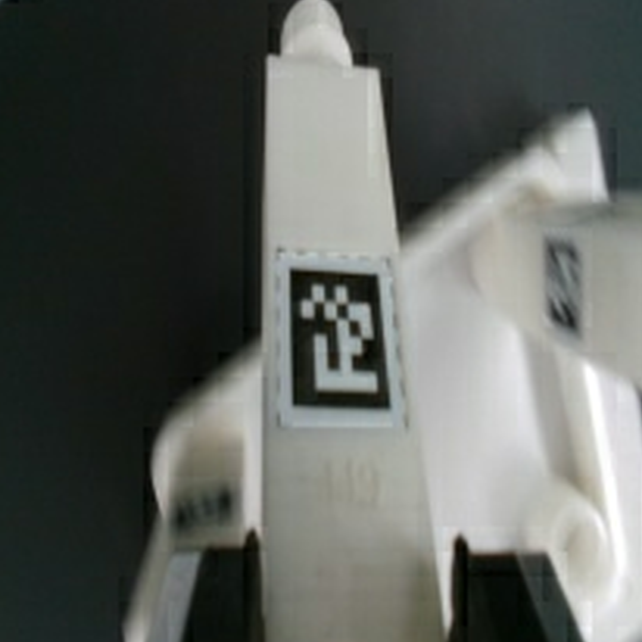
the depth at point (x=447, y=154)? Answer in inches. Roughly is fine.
Measured from the camera, point (x=447, y=154) is 11 inches away.
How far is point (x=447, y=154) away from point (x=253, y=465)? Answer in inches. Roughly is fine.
Measured in 3D, the distance from point (x=447, y=154) to point (x=253, y=465) is 6 inches.
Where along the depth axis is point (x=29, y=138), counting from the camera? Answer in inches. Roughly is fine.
As far as I can tell, point (x=29, y=138) is 9 inches from the camera.
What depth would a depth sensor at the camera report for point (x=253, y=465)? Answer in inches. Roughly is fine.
The camera is separated from point (x=253, y=465) by 11 inches.
